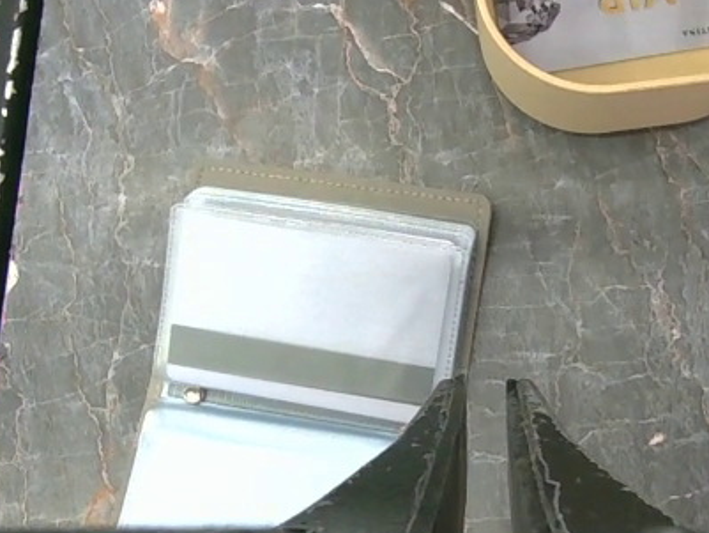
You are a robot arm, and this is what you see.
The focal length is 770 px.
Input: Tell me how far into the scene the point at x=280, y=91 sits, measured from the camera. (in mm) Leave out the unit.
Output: 284
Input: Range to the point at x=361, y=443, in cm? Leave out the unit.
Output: 24.1
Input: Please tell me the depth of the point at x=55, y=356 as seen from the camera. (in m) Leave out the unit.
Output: 0.279
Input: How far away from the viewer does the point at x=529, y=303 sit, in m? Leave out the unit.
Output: 0.252
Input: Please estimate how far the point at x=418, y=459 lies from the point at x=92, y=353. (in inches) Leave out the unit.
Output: 8.0
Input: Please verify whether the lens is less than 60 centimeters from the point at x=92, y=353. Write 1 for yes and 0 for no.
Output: 1
